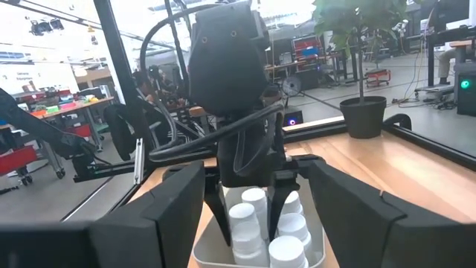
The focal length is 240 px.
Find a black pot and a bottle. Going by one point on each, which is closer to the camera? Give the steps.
Black pot: pixel (362, 115), depth ≈ 64.8 cm
Bottle: pixel (286, 248), depth ≈ 24.9 cm
Comparison: 24.9 < 64.8
Answer: bottle
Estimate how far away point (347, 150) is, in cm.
62.3
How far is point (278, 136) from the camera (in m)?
0.235
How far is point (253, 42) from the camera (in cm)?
19.1
